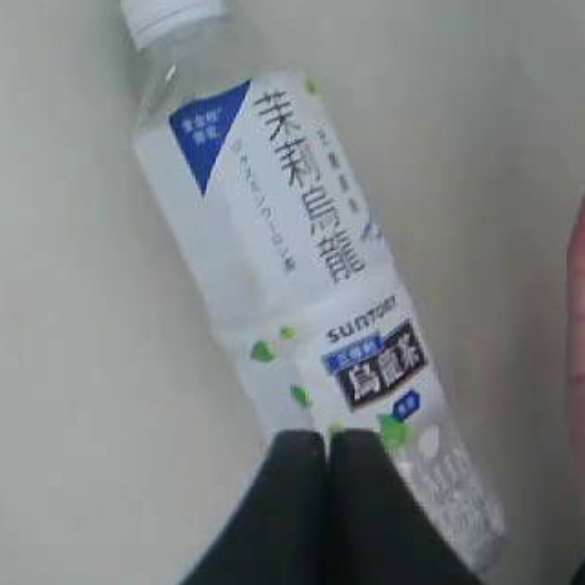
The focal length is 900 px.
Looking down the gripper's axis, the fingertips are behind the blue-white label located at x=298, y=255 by 15 cm.
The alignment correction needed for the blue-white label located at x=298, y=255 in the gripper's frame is 1 cm left and 2 cm down.
